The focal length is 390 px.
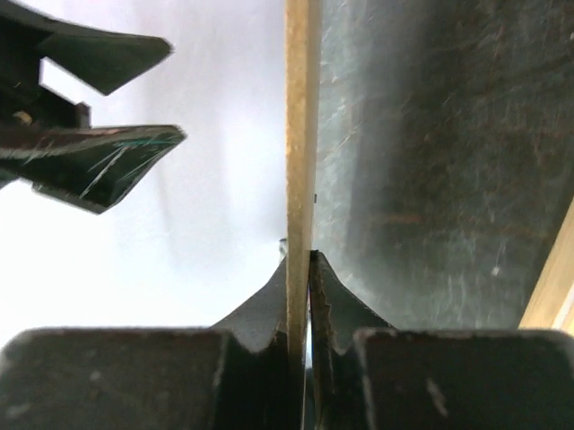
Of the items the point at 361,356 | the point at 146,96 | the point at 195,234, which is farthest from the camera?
the point at 195,234

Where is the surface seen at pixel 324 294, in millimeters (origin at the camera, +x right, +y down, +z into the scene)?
(10, 20, 98)

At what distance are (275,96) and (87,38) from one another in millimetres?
354

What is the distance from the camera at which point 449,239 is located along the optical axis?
0.876ft

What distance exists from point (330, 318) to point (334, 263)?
397 millimetres

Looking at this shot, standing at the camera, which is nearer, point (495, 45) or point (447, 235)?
point (495, 45)

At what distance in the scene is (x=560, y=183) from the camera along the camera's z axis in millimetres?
184

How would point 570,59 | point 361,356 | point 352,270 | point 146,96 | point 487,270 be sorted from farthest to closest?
point 146,96, point 352,270, point 487,270, point 570,59, point 361,356

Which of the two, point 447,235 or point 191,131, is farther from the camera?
point 191,131

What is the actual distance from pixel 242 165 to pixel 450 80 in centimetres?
42.4

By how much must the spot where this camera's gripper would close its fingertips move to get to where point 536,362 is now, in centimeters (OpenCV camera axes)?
(1.4, -0.5, -11.9)

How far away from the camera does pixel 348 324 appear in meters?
0.078

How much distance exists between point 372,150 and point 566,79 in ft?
0.617

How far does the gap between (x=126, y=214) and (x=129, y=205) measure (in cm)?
1.5

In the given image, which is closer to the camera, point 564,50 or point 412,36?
point 564,50

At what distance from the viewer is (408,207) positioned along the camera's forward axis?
1.023 ft

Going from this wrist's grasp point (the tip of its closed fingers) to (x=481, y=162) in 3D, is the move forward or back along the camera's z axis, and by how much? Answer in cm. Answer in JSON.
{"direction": "forward", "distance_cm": 8.3}

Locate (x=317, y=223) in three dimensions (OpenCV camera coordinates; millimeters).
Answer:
(41, 11, 513)

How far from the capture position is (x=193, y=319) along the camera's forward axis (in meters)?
0.697

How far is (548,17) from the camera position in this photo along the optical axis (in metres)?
0.181

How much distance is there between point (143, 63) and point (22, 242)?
39.8 centimetres

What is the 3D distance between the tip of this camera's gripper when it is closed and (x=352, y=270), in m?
0.290

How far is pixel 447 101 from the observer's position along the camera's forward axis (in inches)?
9.98

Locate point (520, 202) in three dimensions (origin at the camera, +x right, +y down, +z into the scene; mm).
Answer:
(130, -7, 208)

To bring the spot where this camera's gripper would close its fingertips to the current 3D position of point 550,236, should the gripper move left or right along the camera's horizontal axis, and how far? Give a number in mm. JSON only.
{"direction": "right", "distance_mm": 130}

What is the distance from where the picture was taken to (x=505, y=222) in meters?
0.219

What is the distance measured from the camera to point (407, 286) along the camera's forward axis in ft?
1.064
